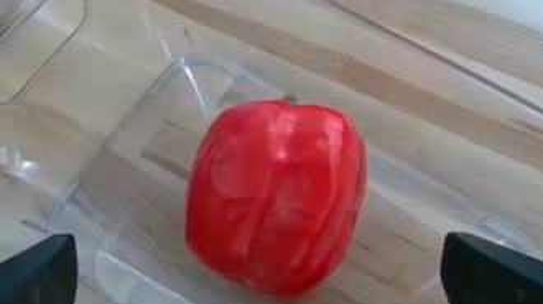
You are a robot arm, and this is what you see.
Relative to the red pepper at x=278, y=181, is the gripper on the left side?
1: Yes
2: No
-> 1
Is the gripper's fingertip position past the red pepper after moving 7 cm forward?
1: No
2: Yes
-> 1
